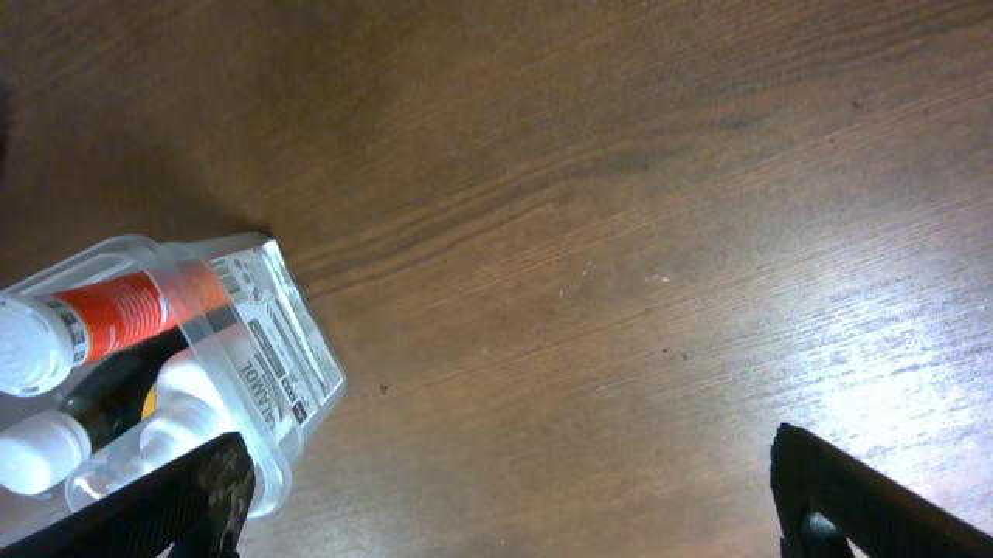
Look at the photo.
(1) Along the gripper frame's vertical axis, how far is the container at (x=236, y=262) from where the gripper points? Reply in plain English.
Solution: The up/down move of the end effector in its own frame that lines it up with the container at (x=236, y=262) is 0.027 m down.
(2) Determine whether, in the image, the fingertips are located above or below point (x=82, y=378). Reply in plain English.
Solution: In the image, the fingertips are below point (x=82, y=378).
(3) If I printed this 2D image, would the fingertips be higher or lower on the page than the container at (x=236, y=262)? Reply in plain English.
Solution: In the 2D image, the fingertips appear lower than the container at (x=236, y=262).
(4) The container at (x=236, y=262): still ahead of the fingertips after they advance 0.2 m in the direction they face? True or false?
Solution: false
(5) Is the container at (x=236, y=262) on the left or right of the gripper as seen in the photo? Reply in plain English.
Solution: Compared with the jaws, the container at (x=236, y=262) is off to the left.
